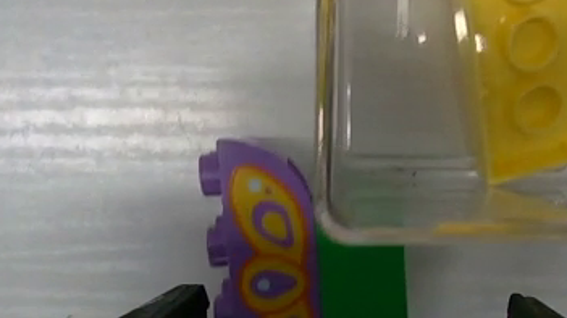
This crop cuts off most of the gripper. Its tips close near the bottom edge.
- measured depth of the green brick: 14.0 cm
- measured depth of the purple rounded lego: 13.6 cm
- lateral correction for the purple rounded lego: Left
